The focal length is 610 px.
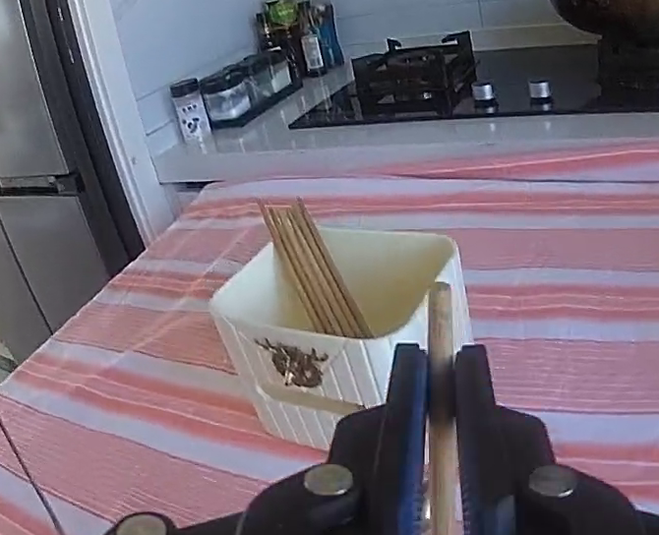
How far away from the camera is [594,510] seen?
66 millimetres

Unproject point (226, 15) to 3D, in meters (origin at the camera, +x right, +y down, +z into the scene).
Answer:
(-0.240, -0.539, 1.228)

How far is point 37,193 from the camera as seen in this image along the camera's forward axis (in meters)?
1.244

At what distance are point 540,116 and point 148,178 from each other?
2.284 feet

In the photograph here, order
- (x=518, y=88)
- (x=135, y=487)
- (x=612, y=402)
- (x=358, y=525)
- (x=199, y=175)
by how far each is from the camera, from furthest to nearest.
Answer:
(x=199, y=175) → (x=518, y=88) → (x=135, y=487) → (x=612, y=402) → (x=358, y=525)

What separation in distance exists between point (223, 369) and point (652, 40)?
2.541 feet

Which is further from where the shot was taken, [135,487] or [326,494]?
[135,487]

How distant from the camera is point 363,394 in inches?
15.49

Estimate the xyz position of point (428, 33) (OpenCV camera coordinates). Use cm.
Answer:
(22.1, -54.2, 131.6)

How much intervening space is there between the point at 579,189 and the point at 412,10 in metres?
0.795

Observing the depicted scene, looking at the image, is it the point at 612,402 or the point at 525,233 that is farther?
the point at 525,233

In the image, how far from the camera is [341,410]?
1.375 feet

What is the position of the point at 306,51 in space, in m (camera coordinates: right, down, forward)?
(-0.063, -0.494, 1.334)

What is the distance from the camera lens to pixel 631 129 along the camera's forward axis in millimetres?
702

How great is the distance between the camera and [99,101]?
3.205ft

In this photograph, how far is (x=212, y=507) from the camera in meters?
0.438

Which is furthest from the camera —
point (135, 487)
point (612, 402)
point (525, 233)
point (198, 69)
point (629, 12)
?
point (198, 69)

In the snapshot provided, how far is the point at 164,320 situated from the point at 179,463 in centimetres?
23.6

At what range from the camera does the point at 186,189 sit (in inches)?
43.89

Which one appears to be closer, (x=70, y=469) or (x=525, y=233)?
(x=70, y=469)

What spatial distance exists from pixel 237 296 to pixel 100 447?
213mm

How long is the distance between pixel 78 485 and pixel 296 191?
21.28 inches

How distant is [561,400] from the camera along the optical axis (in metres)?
0.434
